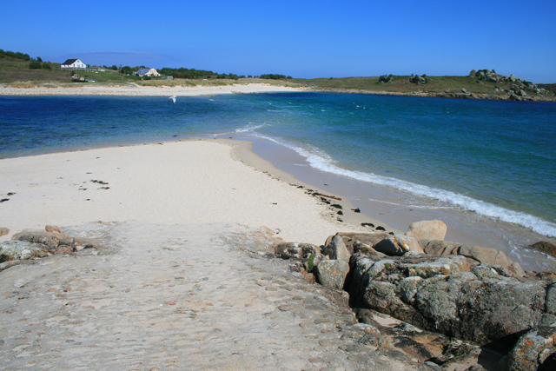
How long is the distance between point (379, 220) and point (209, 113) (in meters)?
31.5

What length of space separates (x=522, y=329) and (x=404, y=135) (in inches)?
959

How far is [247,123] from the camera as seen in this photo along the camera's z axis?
31.9m

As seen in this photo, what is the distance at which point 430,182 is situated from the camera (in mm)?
13922

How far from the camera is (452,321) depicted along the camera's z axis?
4.39 metres

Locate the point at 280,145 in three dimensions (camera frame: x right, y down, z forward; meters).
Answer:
(0.15, -2.69, 21.77)

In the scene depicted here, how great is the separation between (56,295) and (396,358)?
471 cm

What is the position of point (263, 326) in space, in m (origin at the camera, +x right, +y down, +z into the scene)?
(-0.19, 1.87, 4.30)

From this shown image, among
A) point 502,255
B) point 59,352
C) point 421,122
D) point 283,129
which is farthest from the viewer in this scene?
point 421,122

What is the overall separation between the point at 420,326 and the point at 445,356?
627mm

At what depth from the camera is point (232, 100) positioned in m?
59.2

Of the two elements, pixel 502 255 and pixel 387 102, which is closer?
pixel 502 255

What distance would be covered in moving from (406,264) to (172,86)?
74384 millimetres

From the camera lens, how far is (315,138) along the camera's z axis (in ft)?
80.6

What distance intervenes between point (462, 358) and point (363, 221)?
629 cm

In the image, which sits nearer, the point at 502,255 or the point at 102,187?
the point at 502,255

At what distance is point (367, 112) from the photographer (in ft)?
155

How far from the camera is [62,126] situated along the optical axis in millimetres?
25484

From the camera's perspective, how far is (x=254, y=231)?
8570mm

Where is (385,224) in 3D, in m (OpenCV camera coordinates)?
(3.30, 1.20, 9.92)

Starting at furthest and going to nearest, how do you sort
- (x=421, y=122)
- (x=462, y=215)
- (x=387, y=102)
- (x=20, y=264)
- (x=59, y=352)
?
(x=387, y=102) > (x=421, y=122) > (x=462, y=215) > (x=20, y=264) > (x=59, y=352)

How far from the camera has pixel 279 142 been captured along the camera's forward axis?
23047 mm

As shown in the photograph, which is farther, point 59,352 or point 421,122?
point 421,122
